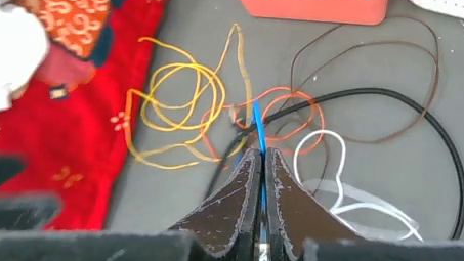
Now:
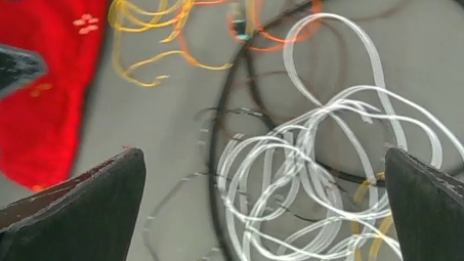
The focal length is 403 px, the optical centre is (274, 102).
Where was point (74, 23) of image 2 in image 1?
[110, 120]
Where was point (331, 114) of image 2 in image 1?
hidden
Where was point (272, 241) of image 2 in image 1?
out of view
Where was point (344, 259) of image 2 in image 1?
out of view
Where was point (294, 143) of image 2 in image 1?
hidden
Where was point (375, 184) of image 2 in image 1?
out of view
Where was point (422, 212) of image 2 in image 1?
on the gripper
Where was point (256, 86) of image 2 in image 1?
hidden
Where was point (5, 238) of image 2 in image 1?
on the gripper
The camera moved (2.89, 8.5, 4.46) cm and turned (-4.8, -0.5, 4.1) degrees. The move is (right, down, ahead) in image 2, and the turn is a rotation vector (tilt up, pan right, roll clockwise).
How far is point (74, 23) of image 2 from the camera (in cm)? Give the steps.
Same point in image 1: (110, 120)
Lens distortion: small
Corrected for the turn = (110, 120) rotated by (4.8, 0.5, -4.1) degrees = (115, 98)
Parallax in y = 98 - 23 = 75 px
Pixels from centre = 98 - 102 = -4 px
Depth = (focal length * move down - pixels from centre * move ahead) / parallax = (403 * 8.5 - (-4) * 4.46) / 75 = (3425.5 - (-17.84)) / 75 = 3443.34 / 75 = 45.9 cm
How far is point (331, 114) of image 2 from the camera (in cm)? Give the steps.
Same point in image 1: hidden, so can't triangulate
Estimated depth: about 37.4 cm
